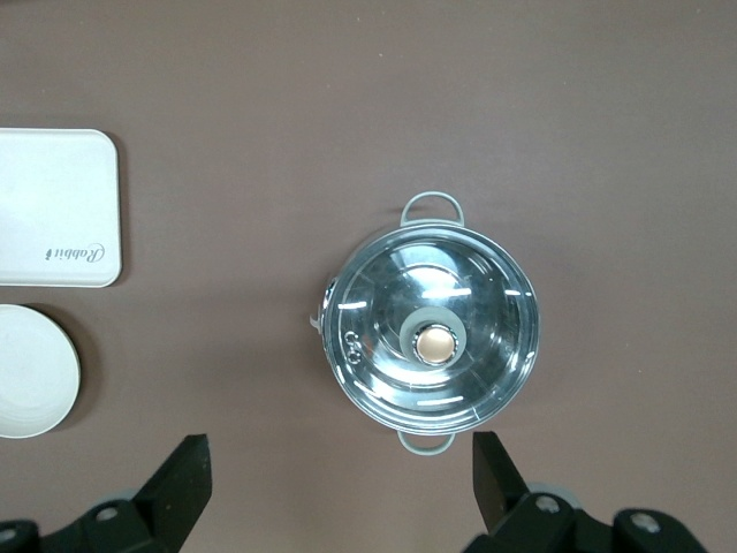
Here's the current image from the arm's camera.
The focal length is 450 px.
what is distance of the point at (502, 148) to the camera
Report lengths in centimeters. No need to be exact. It's roughly 60 cm from the lens.
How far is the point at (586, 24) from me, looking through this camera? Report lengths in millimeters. It's roughly 583 mm from the lens.
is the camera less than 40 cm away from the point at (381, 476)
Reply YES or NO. NO
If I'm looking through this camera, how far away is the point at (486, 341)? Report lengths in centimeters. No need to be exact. It's roughly 57 cm from the lens.
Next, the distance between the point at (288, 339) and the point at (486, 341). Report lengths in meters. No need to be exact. Straight line: 0.28 m.
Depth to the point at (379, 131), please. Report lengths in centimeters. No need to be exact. I'd estimate 61 cm.
